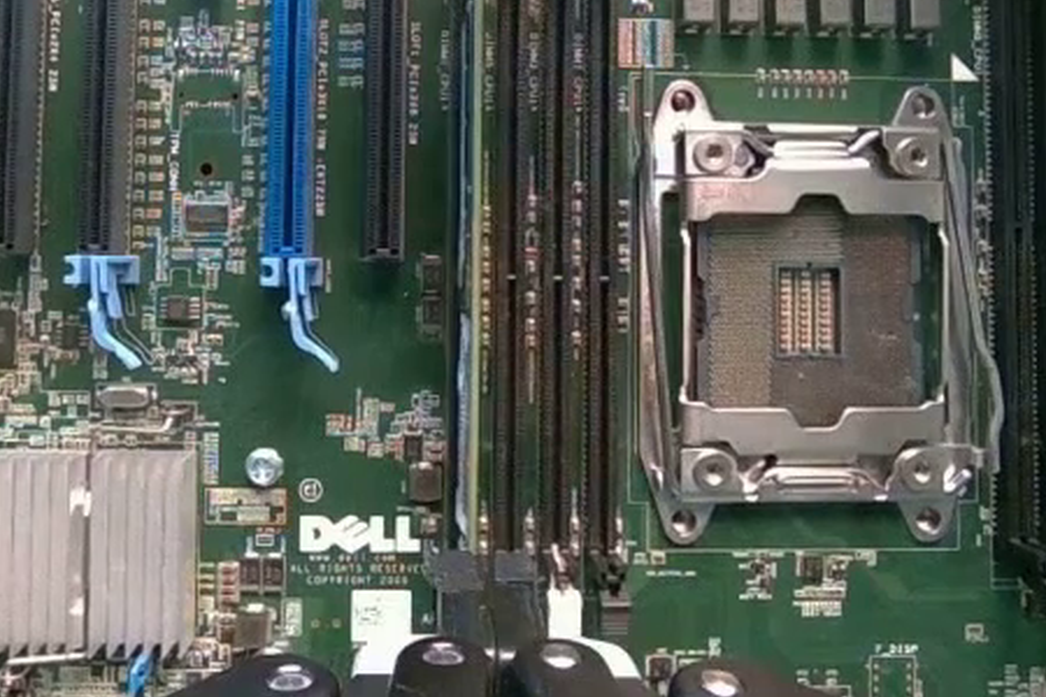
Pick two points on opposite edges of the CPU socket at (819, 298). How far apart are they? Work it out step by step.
Actual size ≈ 8.4 cm
Edge pixels: (819, 126), (819, 500)
Size in the image = 500 - 126 = 374 px
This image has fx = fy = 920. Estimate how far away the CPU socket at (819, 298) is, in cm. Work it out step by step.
Distance from the camera = focal length * actual size / size in the image = 920 * 8.4 / 374 = 20.7 cm
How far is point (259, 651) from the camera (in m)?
0.202
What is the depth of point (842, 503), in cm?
20.6
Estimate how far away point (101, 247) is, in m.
0.196
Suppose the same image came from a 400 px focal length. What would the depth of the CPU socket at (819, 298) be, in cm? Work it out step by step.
Distance from the camera = focal length * actual size / size in the image = 400 * 8.4 / 374 = 9.0 cm
